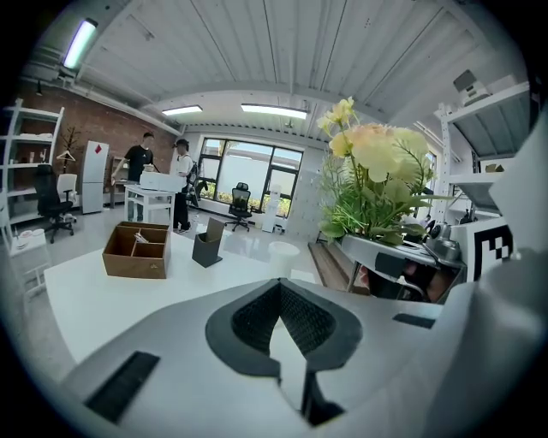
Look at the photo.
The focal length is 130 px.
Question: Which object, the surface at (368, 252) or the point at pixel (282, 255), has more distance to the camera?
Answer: point at pixel (282, 255)

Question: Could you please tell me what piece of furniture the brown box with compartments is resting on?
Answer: The brown box is resting on a white table.

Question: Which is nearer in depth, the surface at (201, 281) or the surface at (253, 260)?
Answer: surface at (201, 281)

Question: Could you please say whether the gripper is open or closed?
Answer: It looks closed at the tips.

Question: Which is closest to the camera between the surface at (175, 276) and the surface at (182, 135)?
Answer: surface at (175, 276)

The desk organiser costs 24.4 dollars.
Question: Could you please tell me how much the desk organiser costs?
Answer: The desk organiser costs 24.4 dollars.

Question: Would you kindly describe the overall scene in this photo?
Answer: The photo shows a bright indoor workspace with a white ceiling, long ceiling lights, a brick wall and large windows, seen through a wide-angle lens. Dark gripper fingers are in the foreground, with a white table and pale yellow flowers beyond them. Two people stand near a white table further back, with office chairs and shelves around the room.

